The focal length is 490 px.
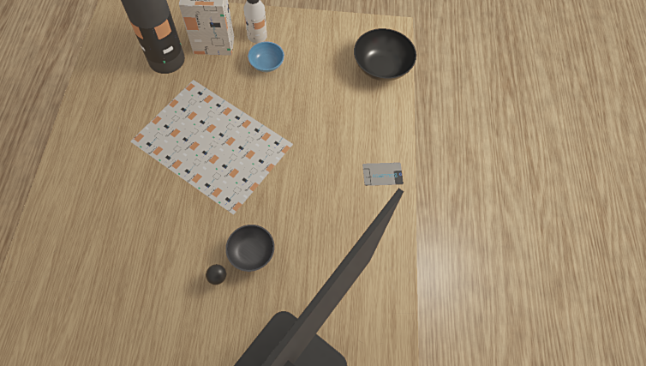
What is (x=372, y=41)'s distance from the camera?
1.198 metres

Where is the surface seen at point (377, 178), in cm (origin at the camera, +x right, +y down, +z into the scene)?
(11.9, -1.0, 107.0)

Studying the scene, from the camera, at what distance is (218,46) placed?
1163 millimetres

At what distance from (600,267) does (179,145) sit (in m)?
1.424

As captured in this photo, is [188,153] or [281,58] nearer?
[188,153]

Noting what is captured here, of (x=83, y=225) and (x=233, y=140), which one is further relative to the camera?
(x=233, y=140)

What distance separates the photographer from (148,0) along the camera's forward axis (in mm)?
959

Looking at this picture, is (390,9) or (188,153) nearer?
(188,153)

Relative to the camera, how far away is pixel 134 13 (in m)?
0.983

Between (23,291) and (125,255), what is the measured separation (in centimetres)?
19.6

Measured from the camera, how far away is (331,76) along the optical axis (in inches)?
46.44

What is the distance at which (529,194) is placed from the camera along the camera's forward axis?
5.744ft

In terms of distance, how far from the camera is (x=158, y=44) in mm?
1069

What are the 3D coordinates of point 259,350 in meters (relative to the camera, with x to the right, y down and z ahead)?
(-0.118, 0.309, 0.902)

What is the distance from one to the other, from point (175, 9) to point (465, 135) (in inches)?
44.45

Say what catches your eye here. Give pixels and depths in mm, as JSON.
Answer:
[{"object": "box", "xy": [207, 19], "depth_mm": 1080}, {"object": "bowl", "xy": [266, 57], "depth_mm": 1191}]

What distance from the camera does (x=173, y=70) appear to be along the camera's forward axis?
1.161 meters

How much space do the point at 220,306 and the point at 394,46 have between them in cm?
73.6
